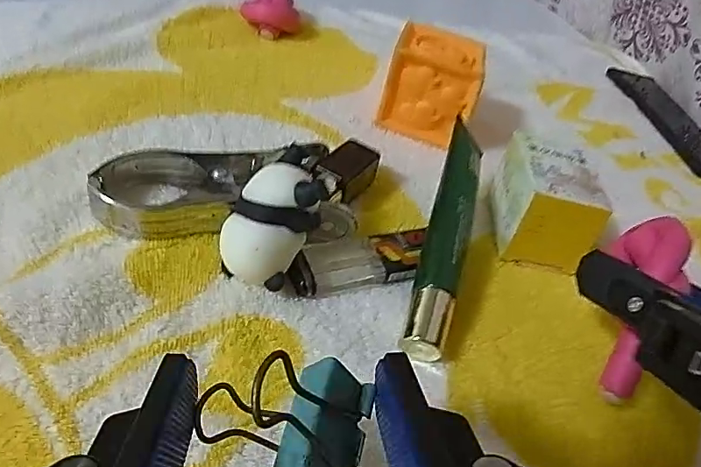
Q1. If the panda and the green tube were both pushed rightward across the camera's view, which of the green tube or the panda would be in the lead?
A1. the green tube

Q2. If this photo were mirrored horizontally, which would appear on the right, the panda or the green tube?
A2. the panda

